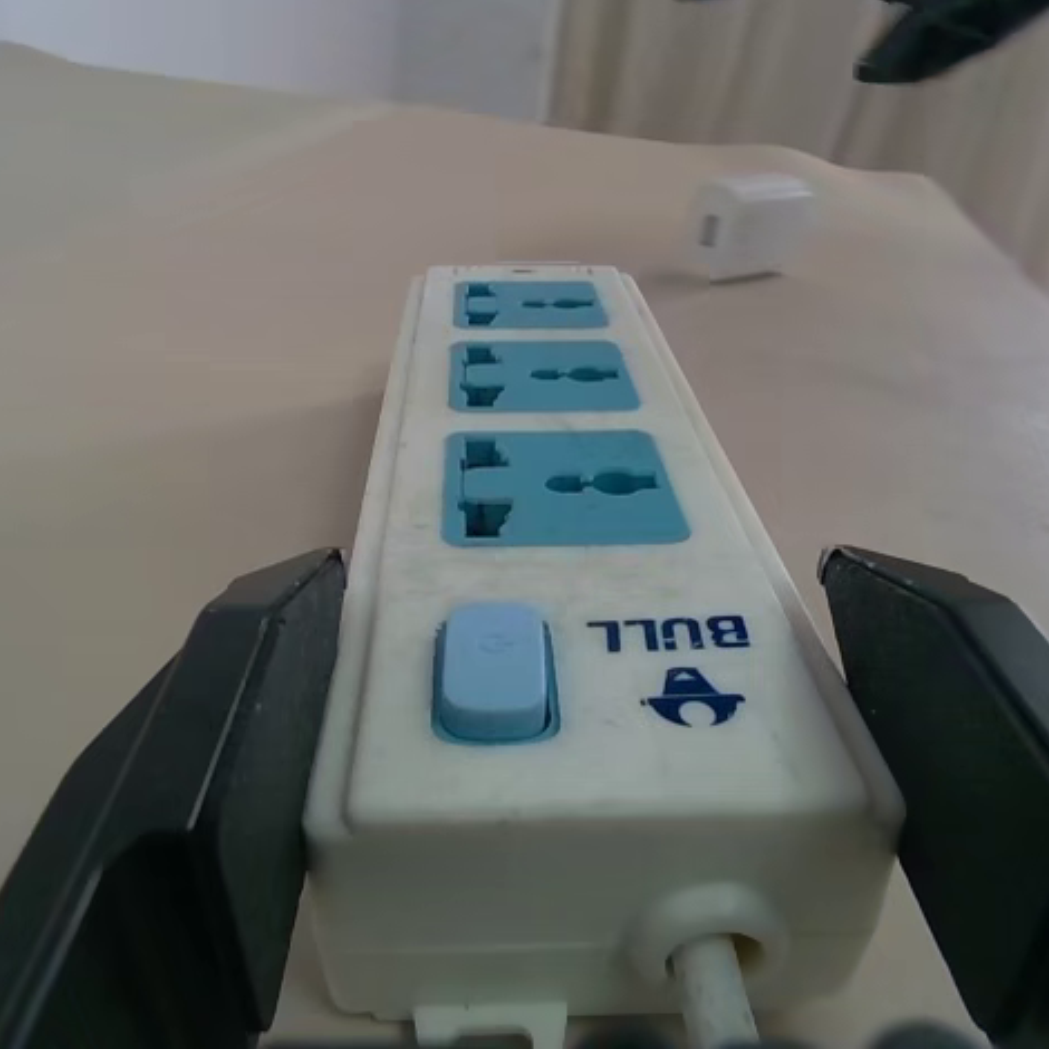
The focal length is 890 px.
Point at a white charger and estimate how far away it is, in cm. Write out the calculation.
Location: (753, 219)
Edge pixels: (746, 175), (746, 277)
Apparent size = 277 − 175 = 102 px
Physical size ≈ 3.8 cm
Distance = focal length × physical size ÷ apparent size = 890 × 3.8 ÷ 102 = 33.2 cm
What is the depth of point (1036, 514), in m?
0.23
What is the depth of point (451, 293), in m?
0.21
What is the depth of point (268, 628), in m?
0.08
